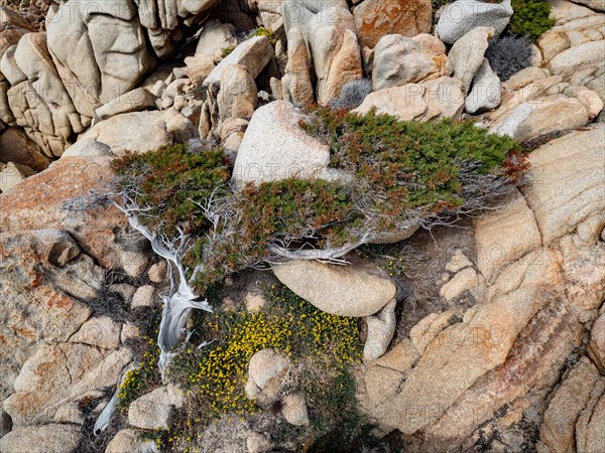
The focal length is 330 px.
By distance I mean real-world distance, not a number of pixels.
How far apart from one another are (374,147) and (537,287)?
14.8ft

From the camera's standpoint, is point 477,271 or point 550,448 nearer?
point 550,448

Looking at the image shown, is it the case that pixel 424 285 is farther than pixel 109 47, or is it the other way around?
pixel 109 47

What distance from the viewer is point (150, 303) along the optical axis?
802 cm

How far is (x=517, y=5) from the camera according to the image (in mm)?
11984

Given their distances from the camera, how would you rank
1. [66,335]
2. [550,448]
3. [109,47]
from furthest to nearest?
[109,47]
[66,335]
[550,448]

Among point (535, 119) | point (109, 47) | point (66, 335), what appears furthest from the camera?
point (109, 47)

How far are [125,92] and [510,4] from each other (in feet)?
57.4

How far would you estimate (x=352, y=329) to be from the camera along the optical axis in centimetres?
759

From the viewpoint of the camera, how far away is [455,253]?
7949mm

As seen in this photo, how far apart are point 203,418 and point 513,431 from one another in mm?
6187

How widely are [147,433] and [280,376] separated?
114 inches

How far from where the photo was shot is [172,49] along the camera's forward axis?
16.7 m

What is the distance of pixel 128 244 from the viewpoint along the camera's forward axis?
8.38 meters

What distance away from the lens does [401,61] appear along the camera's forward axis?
408 inches

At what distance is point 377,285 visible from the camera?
292 inches

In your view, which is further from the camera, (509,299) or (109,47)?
(109,47)

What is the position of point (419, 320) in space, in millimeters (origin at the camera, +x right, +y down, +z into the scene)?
(2657, 2133, 7434)

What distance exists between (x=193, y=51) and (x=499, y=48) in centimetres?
1426

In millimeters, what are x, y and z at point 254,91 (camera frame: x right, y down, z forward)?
(-1725, -4885, 11836)

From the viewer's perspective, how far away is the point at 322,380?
7.19 meters

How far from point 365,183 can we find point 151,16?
1402cm

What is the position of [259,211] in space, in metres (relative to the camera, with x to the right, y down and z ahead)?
(-0.92, -0.32, 7.09)
